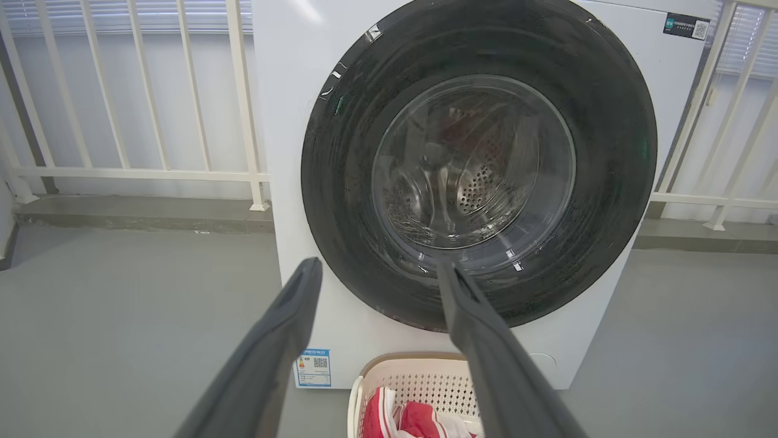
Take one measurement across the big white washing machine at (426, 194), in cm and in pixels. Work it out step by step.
Real size ≈ 50.9 cm
Edges: (271, 194), (648, 194)
Apparent size = 648 - 271 = 377 px
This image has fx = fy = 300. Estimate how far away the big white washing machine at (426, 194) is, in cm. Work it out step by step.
Depth = focal length × real size / apparent size = 300 × 50.9 / 377 = 40.5 cm
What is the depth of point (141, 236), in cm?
117.2
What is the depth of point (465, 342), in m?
0.080
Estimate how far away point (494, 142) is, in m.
0.434
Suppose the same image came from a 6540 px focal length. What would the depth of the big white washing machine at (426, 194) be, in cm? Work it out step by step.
Depth = focal length × real size / apparent size = 6540 × 50.9 / 377 = 883.0 cm
